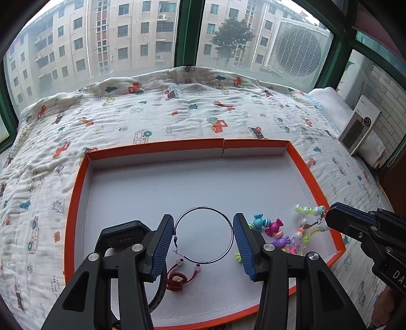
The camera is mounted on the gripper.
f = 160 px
Nearer to camera: the orange-rimmed tray located at x=76, y=193, or the cartoon-print blanket located at x=177, y=114?
[A] the cartoon-print blanket
[B] the orange-rimmed tray
B

how far away is the orange-rimmed tray located at x=76, y=193 from the cartoon-print blanket located at x=177, y=114
[A] 20.9 cm
[B] 29.8 cm
[C] 10.3 cm
[D] 14.7 cm
A

Please tell me the depth of the spot at x=115, y=252 as seen from the camera.
[A] 12.4 cm
[B] 25.3 cm
A

